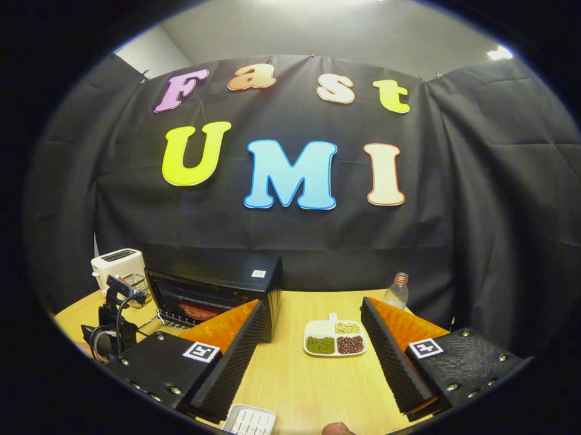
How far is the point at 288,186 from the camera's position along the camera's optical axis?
0.690 m

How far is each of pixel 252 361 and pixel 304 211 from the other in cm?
55.1

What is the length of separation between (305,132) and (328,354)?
2.663 ft

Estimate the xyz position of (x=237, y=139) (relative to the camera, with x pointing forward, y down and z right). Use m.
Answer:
(0.695, -0.347, -0.215)

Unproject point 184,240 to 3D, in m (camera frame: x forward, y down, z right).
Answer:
(0.693, 0.102, -0.429)

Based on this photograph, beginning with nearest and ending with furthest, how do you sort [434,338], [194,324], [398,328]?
[434,338] < [398,328] < [194,324]

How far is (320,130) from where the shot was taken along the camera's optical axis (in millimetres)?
699

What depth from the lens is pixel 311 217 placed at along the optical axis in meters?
0.682

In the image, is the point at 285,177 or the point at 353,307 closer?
the point at 353,307

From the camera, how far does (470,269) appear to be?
1.595ft

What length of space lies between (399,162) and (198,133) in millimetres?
858

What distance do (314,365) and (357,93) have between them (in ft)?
3.738

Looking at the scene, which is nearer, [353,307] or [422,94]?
[353,307]

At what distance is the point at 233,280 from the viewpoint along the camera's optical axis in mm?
369

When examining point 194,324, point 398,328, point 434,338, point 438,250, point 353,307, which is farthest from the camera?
point 438,250

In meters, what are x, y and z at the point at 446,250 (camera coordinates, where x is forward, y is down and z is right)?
(0.625, 0.159, 0.663)

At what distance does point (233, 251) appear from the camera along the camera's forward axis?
2.255ft

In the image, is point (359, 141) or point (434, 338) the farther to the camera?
point (359, 141)

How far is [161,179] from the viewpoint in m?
0.692

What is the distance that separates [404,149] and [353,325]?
2.571ft

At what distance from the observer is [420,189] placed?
666 millimetres

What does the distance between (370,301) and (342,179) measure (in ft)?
2.045

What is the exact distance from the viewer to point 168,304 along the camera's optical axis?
1.272 ft
